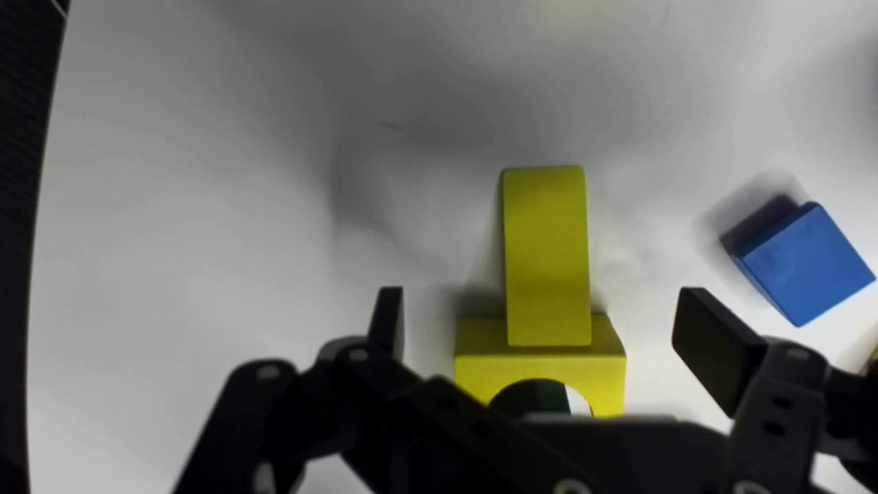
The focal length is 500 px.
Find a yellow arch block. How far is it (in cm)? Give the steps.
Position in the image: (474, 373)
Opposite edges: (453, 364), (625, 364)
Size in pixels = 625 - 453 = 172 px
Physical size ≈ 6.0 cm
Depth = focal length * physical size / size in pixels = 500 * 6.0 / 172 = 17.4 cm
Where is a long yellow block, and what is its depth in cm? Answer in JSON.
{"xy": [547, 254], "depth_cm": 18.6}
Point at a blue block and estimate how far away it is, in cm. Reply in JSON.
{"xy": [805, 265], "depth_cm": 17.9}
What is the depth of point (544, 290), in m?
0.19
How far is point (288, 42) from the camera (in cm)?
17.6
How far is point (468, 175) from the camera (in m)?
0.19
